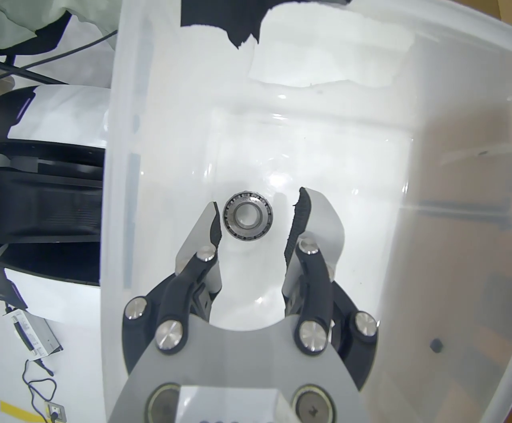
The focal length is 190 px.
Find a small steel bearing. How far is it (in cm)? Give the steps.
Position in the image: (248, 216)
Endpoints: (227, 202), (267, 230)
Size in the image = √((267 − 227)² + (230 − 202)²) = 49 px
Actual size ≈ 3.7 cm
Depth = focal length × actual size ÷ size in the image = 190 × 3.7 ÷ 49 = 14.3 cm
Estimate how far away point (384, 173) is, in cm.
15.5
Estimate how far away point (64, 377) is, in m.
0.884
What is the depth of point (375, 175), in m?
0.156
